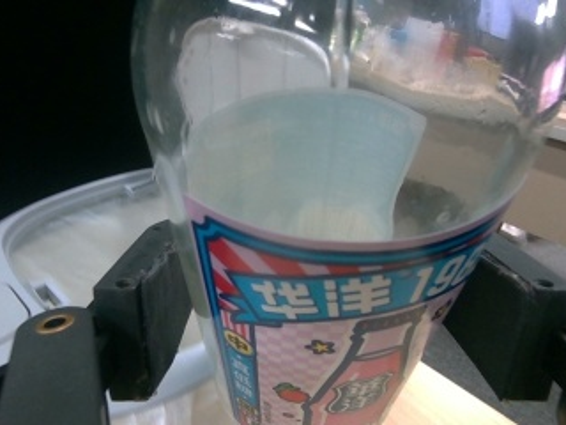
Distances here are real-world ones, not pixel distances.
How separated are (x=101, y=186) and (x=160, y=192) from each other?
0.044 m

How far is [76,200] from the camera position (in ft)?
0.897

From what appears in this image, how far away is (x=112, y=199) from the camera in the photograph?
11.40 inches

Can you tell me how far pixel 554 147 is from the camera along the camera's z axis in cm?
122.4

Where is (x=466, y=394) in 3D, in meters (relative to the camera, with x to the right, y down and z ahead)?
(0.213, 0.212, 0.448)

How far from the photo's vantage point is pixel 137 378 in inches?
2.86

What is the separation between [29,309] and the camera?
182 millimetres

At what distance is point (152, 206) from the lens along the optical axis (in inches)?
12.06

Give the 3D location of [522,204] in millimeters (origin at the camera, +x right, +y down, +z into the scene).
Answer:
(843, -28, 1357)

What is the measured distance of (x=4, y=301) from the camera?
0.184m

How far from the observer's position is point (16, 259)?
23.3 cm

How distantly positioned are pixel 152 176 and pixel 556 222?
143.8cm

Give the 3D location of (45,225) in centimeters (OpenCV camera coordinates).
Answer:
(-16.2, 0.9, 25.8)

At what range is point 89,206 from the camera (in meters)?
0.281

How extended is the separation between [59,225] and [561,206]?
147.7 cm
